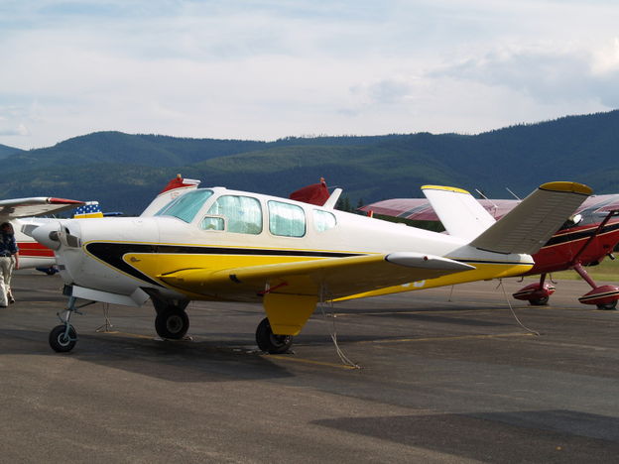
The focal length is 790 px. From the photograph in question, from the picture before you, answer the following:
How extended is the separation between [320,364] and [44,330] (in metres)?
5.35

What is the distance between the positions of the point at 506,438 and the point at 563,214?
20.9 feet

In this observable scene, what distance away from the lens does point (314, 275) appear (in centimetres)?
911

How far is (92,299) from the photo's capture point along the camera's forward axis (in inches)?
393

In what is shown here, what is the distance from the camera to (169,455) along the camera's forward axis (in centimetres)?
530

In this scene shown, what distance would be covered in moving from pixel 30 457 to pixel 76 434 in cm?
63

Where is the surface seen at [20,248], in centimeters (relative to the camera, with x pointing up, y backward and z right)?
(-49, -2361, -869)

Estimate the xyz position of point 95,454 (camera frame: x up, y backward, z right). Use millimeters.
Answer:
(-1498, -5286, -1438)

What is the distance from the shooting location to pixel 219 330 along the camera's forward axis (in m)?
13.4

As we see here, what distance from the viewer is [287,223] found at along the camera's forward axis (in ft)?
36.3

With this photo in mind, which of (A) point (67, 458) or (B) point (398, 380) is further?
(B) point (398, 380)

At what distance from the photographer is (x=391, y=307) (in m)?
19.1

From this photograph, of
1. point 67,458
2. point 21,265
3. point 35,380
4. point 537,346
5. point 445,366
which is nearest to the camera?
point 67,458

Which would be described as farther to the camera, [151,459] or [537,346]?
[537,346]

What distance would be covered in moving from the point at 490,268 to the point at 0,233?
10.9m

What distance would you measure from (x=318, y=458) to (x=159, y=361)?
4.71 m

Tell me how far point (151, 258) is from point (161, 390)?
9.40 feet

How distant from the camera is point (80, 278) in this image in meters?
9.96

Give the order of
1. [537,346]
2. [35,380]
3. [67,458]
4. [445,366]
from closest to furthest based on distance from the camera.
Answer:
[67,458]
[35,380]
[445,366]
[537,346]

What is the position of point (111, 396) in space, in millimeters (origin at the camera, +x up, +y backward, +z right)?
(-1517, -7263, -1829)

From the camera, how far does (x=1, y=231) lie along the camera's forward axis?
57.0ft

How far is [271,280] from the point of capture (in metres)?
9.39

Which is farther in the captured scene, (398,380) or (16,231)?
(16,231)
